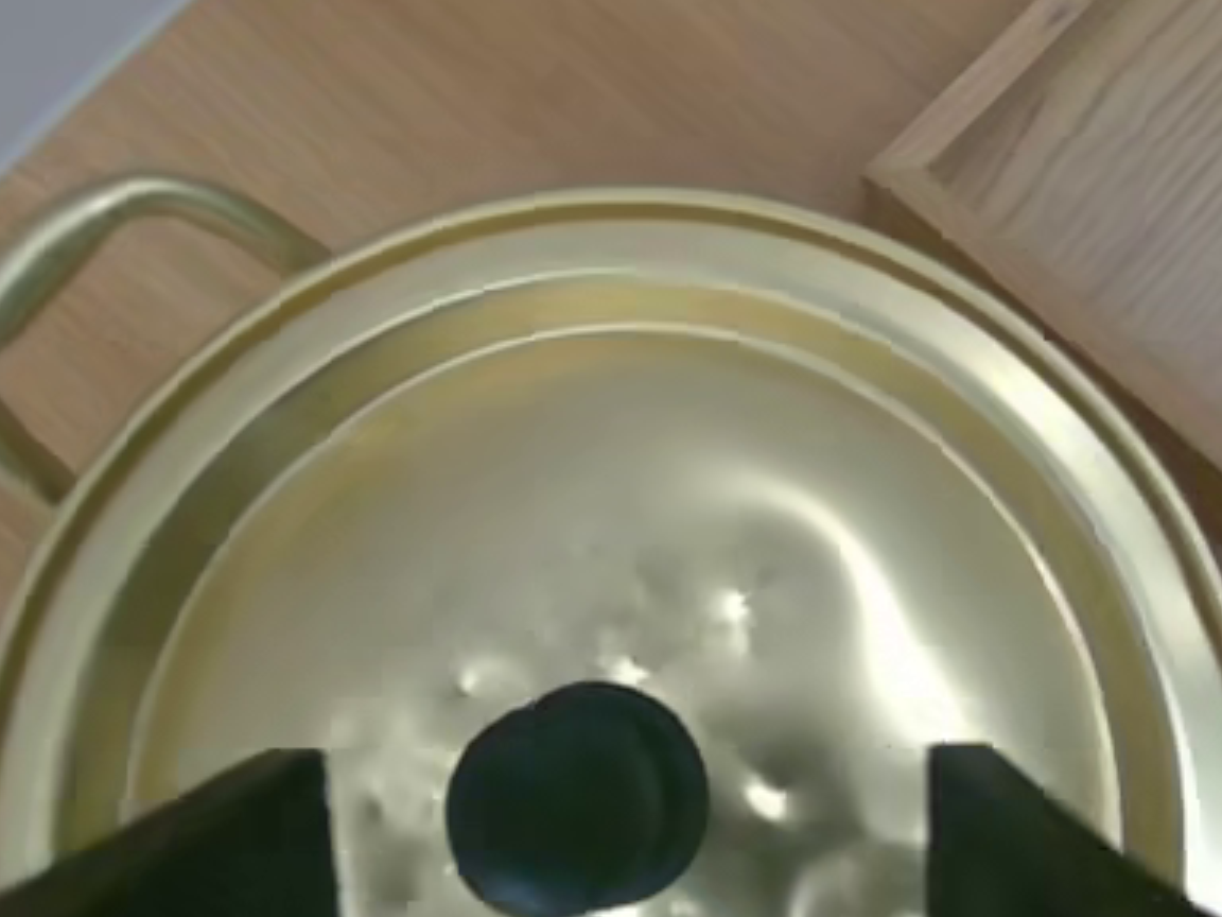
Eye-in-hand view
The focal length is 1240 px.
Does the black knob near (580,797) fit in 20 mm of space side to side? No.
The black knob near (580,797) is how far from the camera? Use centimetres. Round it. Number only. 13
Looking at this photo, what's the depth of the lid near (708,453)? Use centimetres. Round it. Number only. 17
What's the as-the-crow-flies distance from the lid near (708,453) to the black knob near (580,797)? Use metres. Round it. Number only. 0.05
